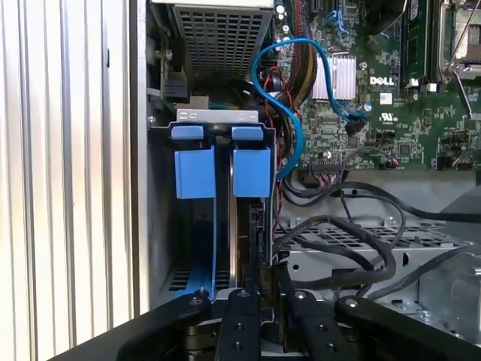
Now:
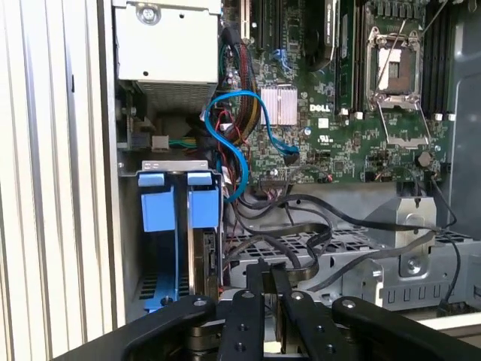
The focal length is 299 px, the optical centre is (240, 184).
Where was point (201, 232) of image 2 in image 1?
[247, 204]
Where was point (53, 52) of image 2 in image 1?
[89, 23]
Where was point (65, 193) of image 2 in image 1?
[96, 174]
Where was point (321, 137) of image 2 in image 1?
[383, 115]
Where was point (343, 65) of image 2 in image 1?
[412, 28]
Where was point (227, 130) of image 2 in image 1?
[275, 98]
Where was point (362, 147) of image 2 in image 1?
[434, 127]
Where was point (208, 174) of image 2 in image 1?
[258, 128]
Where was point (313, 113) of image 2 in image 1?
[373, 87]
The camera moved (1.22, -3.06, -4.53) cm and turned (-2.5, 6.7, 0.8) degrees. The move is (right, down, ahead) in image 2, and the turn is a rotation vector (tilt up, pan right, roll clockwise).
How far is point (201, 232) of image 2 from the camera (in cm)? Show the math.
Same point in image 1: (247, 204)
Lens distortion: small
With the camera's turn undone = (247, 204) rotated by (2.5, -6.7, -0.8) degrees = (212, 191)
Disparity in y = 191 - 232 = -41 px
Pixels from centre = 191 - 184 = 7 px
Depth = (focal length * move down - pixels from centre * move ahead) / disparity = (299 * (-3.06) - 7 * (-4.53)) / (-41) = (-914.94 - (-31.71)) / (-41) = -883.23 / (-41) = 21.5 cm
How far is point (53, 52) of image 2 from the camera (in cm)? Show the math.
Same point in image 1: (89, 23)
Lens distortion: small
With the camera's turn undone = (89, 23) rotated by (2.5, -6.7, -0.8) degrees = (35, -4)
Disparity in y = -4 - 52 = -56 px
Pixels from centre = -4 - 184 = -188 px
Depth = (focal length * move down - pixels from centre * move ahead) / disparity = (299 * (-3.06) - (-188) * (-4.53)) / (-56) = (-914.94 - 851.64) / (-56) = -1766.58 / (-56) = 31.5 cm
